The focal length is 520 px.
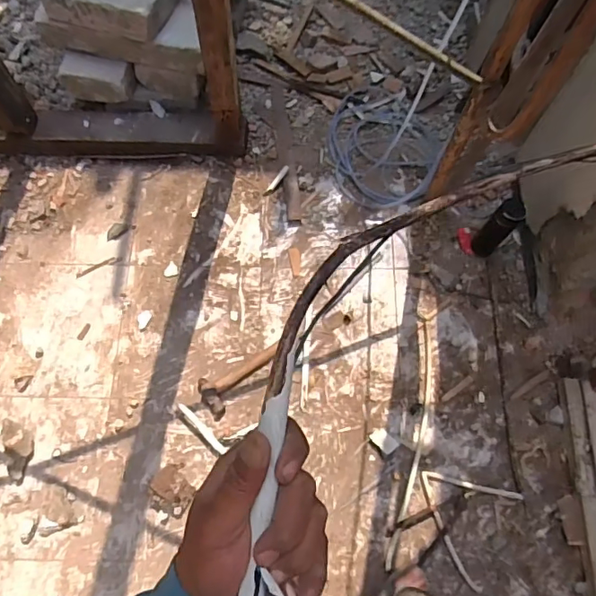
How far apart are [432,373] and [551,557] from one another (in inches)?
20.17

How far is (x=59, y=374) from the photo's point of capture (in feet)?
4.58

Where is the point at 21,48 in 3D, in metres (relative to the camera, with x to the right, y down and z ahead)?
(-0.946, -0.857, 1.767)

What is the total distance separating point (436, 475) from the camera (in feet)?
4.29

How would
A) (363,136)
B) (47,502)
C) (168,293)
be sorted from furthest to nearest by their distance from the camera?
(363,136), (168,293), (47,502)

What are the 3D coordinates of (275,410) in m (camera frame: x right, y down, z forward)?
(-0.013, 0.064, 0.293)

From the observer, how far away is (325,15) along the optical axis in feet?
6.03

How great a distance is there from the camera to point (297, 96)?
1.72 meters

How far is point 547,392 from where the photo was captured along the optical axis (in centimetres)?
137.5

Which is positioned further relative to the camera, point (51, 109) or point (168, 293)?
point (51, 109)

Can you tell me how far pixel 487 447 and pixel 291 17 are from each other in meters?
1.56

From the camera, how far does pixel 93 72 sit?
4.978 feet

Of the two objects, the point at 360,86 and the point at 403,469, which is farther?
the point at 360,86

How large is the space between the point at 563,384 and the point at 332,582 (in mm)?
780

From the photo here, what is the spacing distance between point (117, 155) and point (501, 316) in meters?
1.26

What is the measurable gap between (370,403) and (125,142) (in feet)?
3.53

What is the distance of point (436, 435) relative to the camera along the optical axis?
52.80 inches

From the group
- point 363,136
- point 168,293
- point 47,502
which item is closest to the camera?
point 47,502

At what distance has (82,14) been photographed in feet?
4.61

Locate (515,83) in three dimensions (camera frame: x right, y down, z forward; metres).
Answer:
(0.465, -0.457, 1.101)

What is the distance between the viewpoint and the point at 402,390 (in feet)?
4.56

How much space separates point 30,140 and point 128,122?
0.32 m
